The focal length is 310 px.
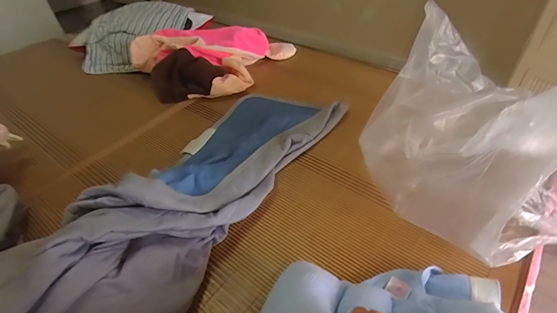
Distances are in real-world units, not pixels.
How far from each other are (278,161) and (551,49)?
1279 millimetres

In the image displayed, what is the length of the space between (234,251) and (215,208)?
0.086m

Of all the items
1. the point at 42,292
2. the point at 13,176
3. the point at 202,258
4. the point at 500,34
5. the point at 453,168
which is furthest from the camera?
the point at 500,34

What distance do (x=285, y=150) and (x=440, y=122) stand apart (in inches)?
13.13

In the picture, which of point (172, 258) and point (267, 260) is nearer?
point (172, 258)

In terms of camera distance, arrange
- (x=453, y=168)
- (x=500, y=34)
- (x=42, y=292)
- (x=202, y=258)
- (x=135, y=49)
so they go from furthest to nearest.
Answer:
(x=500, y=34), (x=135, y=49), (x=202, y=258), (x=453, y=168), (x=42, y=292)

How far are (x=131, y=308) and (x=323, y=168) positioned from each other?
1.429 ft

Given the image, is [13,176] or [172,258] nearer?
[172,258]

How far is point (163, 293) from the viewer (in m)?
0.464

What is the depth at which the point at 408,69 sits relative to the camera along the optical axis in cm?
52.0

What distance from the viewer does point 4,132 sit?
29.54 inches

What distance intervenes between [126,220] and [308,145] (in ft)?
1.369

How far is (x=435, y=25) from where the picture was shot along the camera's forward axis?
510mm

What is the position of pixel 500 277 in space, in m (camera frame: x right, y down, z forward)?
(0.364, 0.199, 0.472)

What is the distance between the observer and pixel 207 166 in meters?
0.678

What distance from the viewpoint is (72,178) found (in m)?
0.786

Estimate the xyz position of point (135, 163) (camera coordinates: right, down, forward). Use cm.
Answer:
(-39.3, 2.2, 89.9)

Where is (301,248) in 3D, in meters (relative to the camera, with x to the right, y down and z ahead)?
(0.043, 0.171, 0.562)

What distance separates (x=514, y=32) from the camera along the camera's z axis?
1.246 metres

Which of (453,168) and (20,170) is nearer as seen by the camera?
(453,168)

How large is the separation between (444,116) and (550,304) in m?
0.946

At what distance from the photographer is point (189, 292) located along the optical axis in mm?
491

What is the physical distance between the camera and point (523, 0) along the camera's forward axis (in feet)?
3.882
